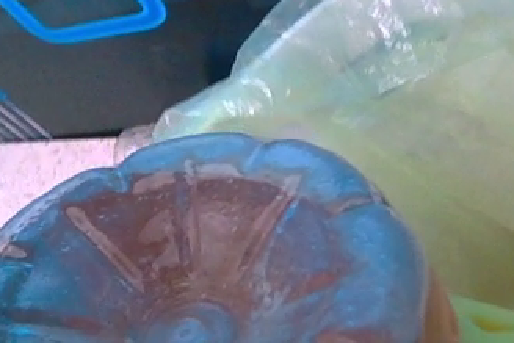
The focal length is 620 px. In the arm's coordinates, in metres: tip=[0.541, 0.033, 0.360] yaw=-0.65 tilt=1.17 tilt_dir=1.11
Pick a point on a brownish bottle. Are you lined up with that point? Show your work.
Brownish bottle: pixel (188, 317)
Spot straight below the gripper: (222, 323)
Error right in the picture: about 0.007 m (measured parallel to the ground, though from here the point appears left of the landing spot)
Error up in the picture: about -0.007 m
Picture right, in the arm's axes = (cos(yaw), sin(yaw)) = (cos(-0.65), sin(-0.65)) = (0.796, -0.605)
Picture up, in the arm's axes = (-sin(yaw), cos(yaw)) = (0.605, 0.796)
Move = error right * picture right + error up * picture up = 0.007 * (0.796, -0.605) + (-0.007) * (0.605, 0.796) = (0.001, -0.010) m
New position = tip + move = (0.541, 0.033) + (0.001, -0.010) = (0.542, 0.023) m
Distance to move = sqrt(0.001^2 + (-0.010)^2) = 0.010 m
Lined up (within 0.02 m)? 0.010 < 0.02, so yes
